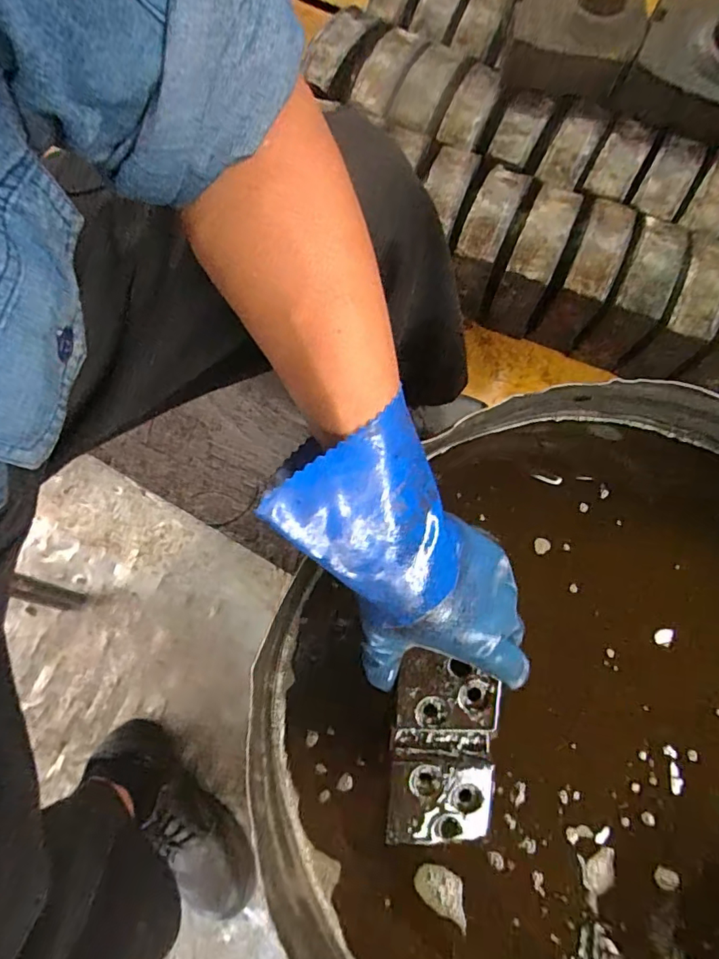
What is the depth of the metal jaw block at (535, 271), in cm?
79.0
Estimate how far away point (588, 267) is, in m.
0.74
